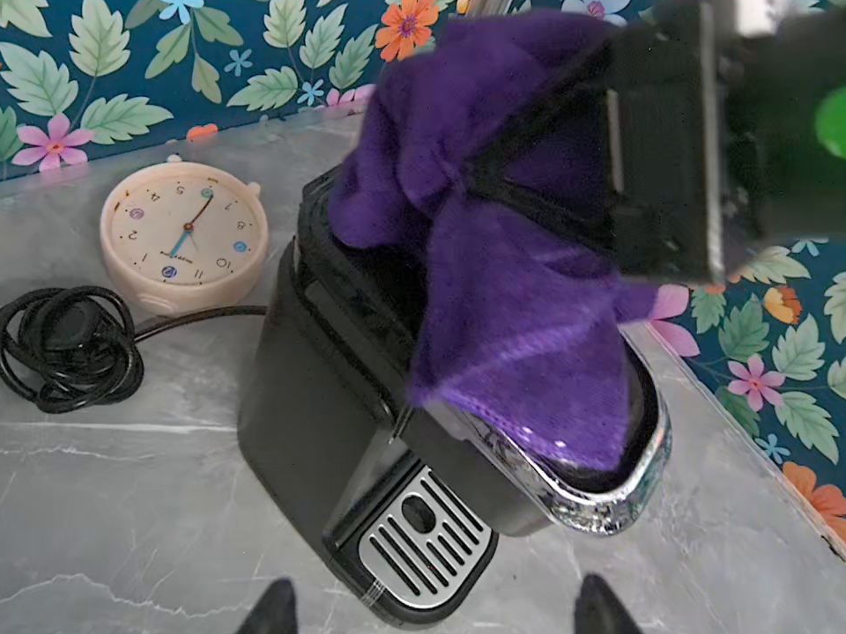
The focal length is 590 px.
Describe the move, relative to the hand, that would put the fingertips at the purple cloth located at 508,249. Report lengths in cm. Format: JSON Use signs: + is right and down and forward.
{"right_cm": 1.9, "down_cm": -1.0, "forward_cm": 10.6}
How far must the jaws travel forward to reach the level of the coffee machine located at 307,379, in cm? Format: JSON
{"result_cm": 18.9}
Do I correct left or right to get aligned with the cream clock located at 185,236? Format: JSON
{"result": "left"}
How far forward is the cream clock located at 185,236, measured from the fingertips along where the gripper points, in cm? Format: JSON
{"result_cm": 37.3}
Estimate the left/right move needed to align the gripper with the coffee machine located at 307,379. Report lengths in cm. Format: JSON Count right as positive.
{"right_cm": -7.3}
